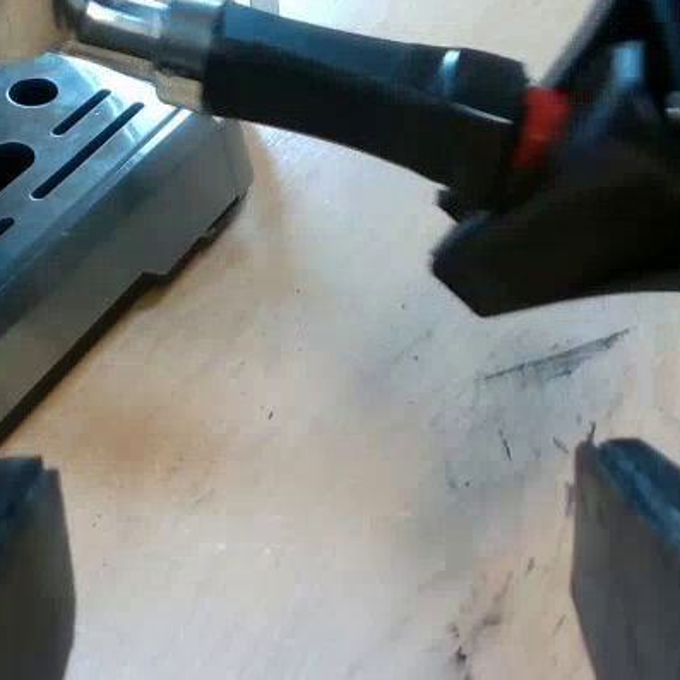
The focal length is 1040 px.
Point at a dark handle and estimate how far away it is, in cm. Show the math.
Pixel: (430, 110)
Edge pixels: (213, 38), (514, 138)
Apparent span = √((514 − 213)² + (138 − 38)²) = 317 px
True span ≈ 6.9 cm
Depth = focal length × true span ÷ apparent span = 1040 × 6.9 ÷ 317 = 22.6 cm
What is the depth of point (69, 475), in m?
0.352
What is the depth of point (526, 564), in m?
0.339
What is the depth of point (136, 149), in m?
0.386
